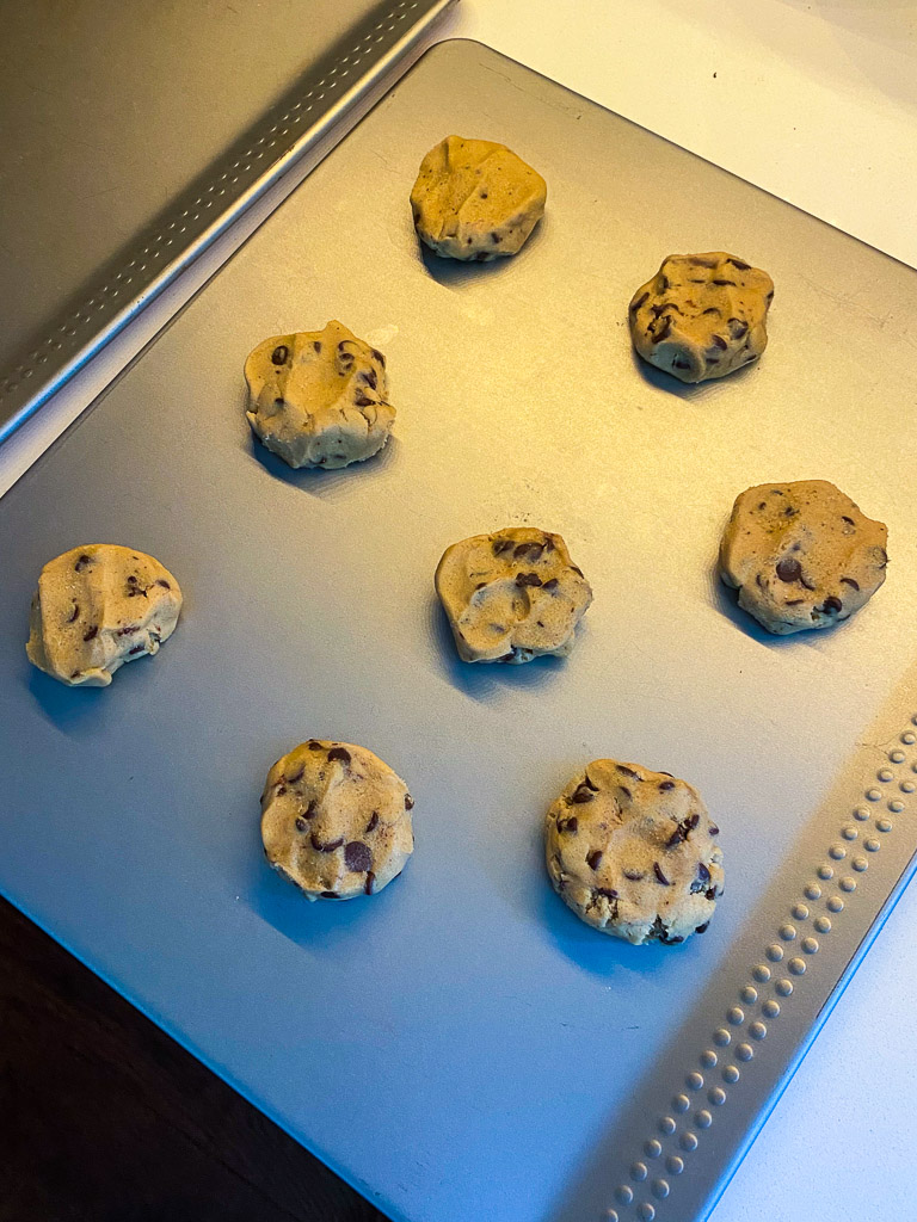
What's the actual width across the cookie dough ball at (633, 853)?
Approx. 5.4 centimetres
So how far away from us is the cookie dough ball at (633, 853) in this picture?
Approx. 42.2 centimetres
